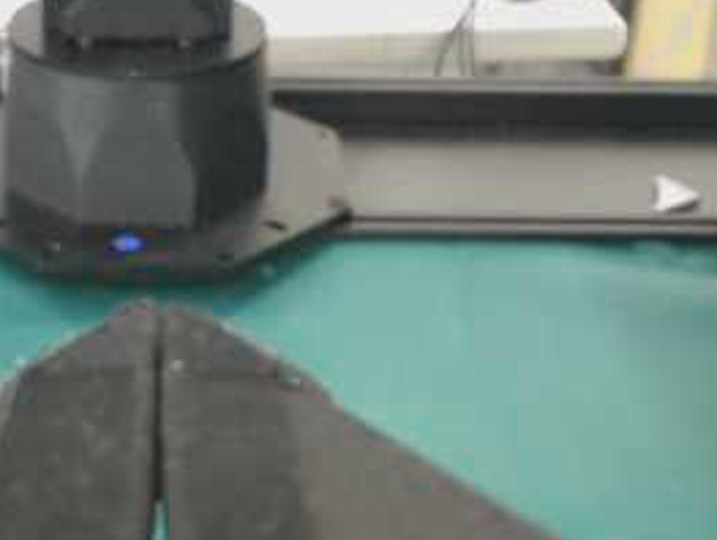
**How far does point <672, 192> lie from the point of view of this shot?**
0.890 m.

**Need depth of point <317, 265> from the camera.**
0.799 m.

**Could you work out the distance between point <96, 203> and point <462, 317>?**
0.167 m.

